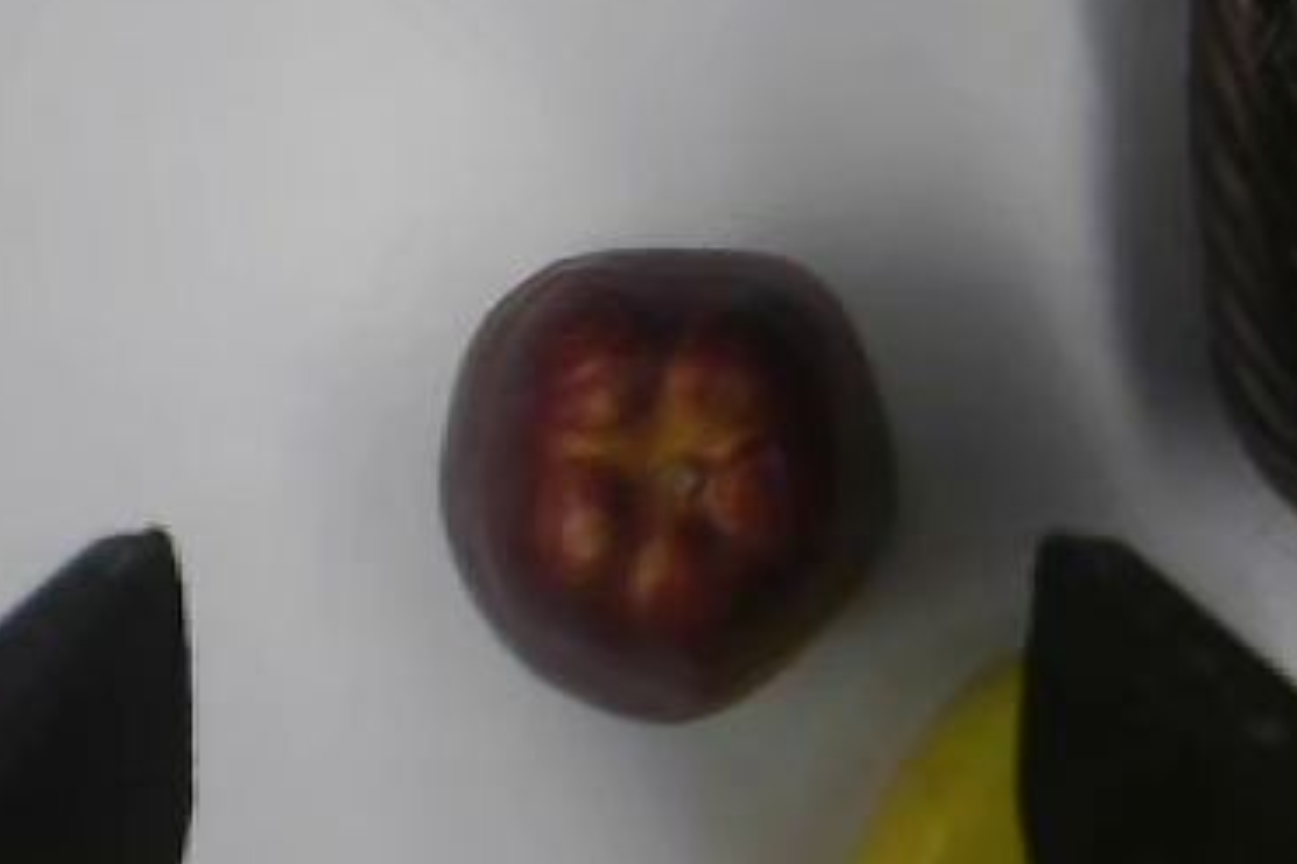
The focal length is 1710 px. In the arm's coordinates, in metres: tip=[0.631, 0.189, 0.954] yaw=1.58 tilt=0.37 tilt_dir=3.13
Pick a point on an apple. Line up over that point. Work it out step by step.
Apple: pixel (669, 480)
Going straight down, the gripper lands at: (584, 463)
Offset right in the picture: about 0.011 m
Offset up in the picture: about -0.002 m
Picture right, in the arm's axes = (cos(yaw), sin(yaw)) = (cos(1.58), sin(1.58)) = (-0.009, 1.000)
Picture up, in the arm's axes = (-sin(yaw), cos(yaw)) = (-1.000, -0.009)
Move = offset right * picture right + offset up * picture up = 0.011 * (-0.009, 1.000) + (-0.002) * (-1.000, -0.009) = (0.002, 0.011) m
Target = tip + move = (0.631, 0.189) + (0.002, 0.011) = (0.633, 0.200) m
Distance to move = sqrt(0.002^2 + 0.011^2) = 0.011 m
Already lined up (within 0.02 m)? 0.011 < 0.02, so yes
